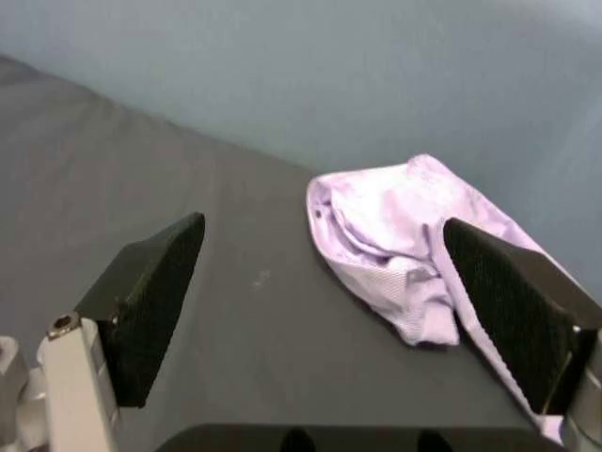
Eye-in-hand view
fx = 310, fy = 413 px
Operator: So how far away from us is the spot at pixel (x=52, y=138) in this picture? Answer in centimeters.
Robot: Looks like 47.6 cm.
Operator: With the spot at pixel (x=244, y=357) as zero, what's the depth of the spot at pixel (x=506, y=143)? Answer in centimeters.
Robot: Around 28.8 cm, I think.
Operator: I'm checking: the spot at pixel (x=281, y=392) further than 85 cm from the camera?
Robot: no
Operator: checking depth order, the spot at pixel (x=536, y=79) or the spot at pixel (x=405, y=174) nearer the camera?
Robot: Going with the spot at pixel (x=405, y=174).
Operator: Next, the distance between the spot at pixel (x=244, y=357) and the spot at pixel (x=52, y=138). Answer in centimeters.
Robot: Around 40.8 cm, point to point.
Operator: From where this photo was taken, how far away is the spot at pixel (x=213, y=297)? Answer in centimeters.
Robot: Somewhere near 39.5 cm.
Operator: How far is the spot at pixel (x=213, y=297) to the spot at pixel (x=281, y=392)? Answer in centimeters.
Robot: Somewhere around 12.6 cm.
